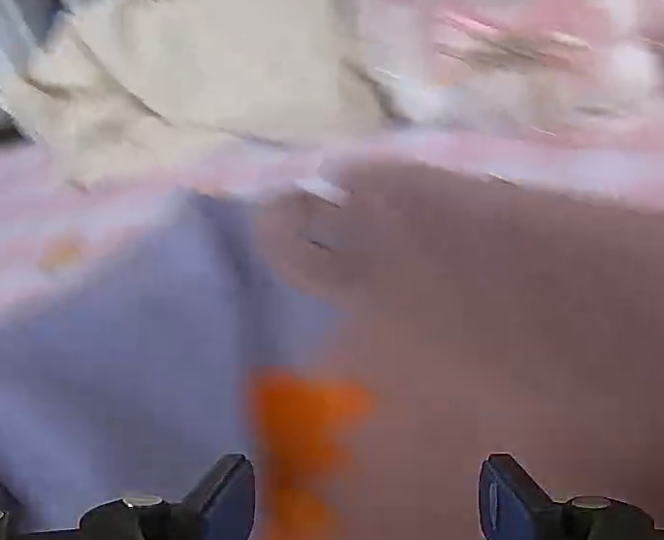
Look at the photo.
distance camera the spot at pixel 347,53
In centimeters, please.
41.4 centimeters
distance camera the spot at pixel 323,75
In centimeters, please.
42.0 centimeters
distance camera the spot at pixel 509,4
In centimeters, please.
33.2 centimeters
